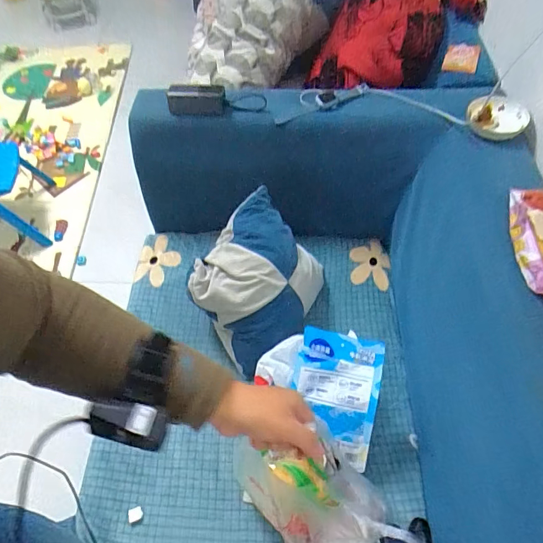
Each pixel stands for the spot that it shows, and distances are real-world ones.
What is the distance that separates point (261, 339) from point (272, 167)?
0.447 metres

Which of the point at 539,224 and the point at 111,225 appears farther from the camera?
the point at 111,225

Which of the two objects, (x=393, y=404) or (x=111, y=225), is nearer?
(x=393, y=404)

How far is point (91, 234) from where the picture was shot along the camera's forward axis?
5.457 ft

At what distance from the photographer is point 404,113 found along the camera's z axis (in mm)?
932

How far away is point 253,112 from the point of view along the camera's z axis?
3.103 ft

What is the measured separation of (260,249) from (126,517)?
57.1cm

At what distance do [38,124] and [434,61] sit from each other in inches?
68.84

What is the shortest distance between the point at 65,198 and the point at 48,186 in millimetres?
92

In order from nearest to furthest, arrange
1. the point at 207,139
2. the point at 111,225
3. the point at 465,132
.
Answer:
the point at 465,132
the point at 207,139
the point at 111,225

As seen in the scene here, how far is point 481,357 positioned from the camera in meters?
0.793

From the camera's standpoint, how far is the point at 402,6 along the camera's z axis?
1068 millimetres

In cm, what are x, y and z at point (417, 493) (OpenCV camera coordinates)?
(27.4, 41.8, 77.0)

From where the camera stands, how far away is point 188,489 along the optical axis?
766 millimetres

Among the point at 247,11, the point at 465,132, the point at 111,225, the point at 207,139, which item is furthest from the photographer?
the point at 111,225

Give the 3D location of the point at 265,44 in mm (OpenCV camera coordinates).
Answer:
(-18, -688, 1264)

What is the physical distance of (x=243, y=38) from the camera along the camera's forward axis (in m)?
1.227

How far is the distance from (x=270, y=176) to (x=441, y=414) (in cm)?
67.9

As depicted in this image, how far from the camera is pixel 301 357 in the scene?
2.476 ft

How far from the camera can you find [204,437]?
81.9cm

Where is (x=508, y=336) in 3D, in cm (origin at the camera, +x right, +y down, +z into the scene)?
(42.9, 11.9, 75.7)

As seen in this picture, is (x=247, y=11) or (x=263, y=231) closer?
(x=263, y=231)

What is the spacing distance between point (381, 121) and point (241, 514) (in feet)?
2.872
